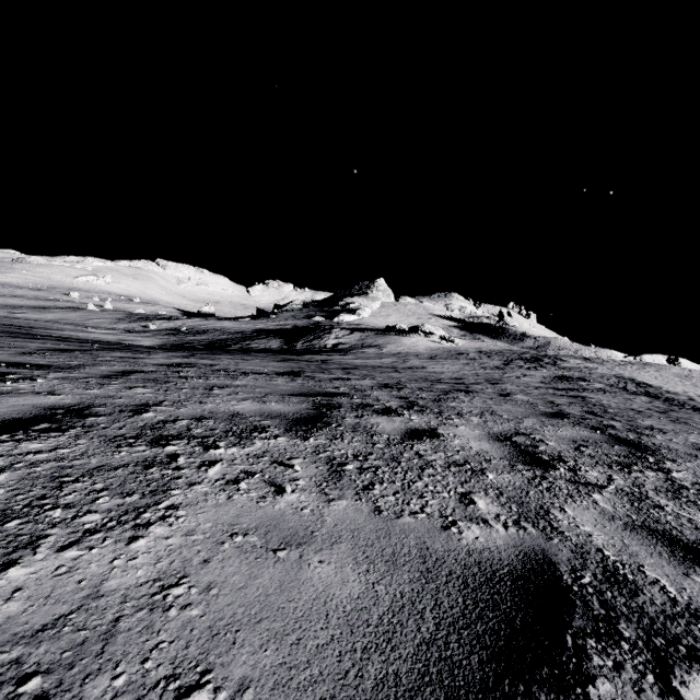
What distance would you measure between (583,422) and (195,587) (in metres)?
6.22

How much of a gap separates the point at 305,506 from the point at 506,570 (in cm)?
96

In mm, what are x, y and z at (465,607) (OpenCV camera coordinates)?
(412, 919, 1249)

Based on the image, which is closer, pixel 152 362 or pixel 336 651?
pixel 336 651

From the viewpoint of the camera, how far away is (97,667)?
87 centimetres

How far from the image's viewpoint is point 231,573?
125cm

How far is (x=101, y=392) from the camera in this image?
3549 millimetres

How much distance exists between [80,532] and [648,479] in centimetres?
407

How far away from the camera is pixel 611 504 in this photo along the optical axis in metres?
2.40

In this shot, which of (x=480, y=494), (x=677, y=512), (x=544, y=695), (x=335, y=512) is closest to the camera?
(x=544, y=695)

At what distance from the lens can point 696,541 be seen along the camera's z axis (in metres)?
2.01

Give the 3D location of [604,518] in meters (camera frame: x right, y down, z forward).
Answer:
(1.57, 1.04, 2.15)

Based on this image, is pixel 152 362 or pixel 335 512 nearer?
pixel 335 512

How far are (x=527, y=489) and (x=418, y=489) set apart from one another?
87 cm

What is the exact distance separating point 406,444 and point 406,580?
182cm

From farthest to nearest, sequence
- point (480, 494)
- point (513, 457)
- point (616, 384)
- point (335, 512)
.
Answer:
point (616, 384) → point (513, 457) → point (480, 494) → point (335, 512)

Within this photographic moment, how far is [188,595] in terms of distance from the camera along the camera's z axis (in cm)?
113

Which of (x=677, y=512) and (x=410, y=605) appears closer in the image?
(x=410, y=605)

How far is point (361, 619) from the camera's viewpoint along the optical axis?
1.13m

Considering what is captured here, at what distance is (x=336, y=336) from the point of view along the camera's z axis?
1262 inches

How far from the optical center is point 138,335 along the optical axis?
31.8 metres

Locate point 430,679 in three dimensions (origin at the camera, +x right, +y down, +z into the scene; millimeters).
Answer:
(221, 905, 960)

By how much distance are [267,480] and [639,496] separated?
2.75m
